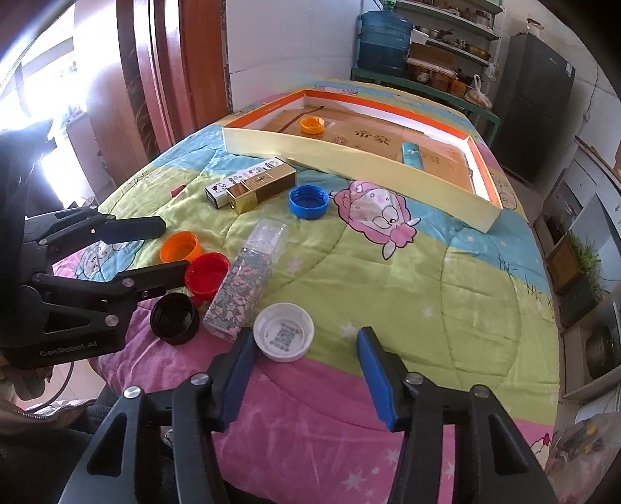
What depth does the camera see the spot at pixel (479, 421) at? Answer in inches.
1.9
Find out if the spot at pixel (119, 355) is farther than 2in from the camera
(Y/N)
Y
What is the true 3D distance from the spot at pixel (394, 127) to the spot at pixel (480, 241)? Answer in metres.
0.244
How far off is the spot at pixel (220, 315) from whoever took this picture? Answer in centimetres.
11.4
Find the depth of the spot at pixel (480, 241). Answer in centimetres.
17.8
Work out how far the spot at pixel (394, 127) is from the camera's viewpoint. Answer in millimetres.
314
